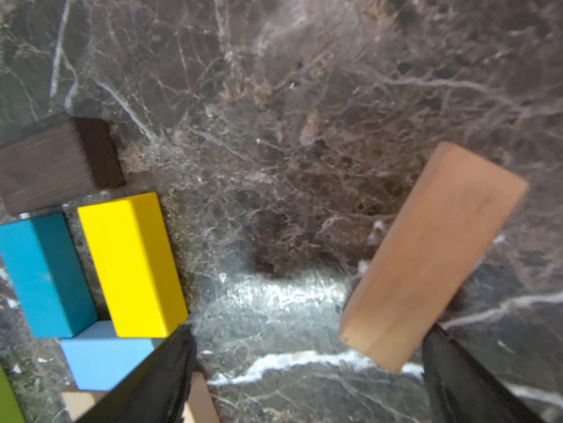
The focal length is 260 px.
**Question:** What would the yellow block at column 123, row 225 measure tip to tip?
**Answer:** 0.059 m.

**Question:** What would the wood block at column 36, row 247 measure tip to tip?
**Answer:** 0.060 m.

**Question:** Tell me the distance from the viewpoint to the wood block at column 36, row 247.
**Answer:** 0.125 m.

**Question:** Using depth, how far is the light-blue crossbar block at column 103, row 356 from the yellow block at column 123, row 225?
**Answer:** 0.071 m.

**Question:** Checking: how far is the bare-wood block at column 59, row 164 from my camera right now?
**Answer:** 0.111 m.

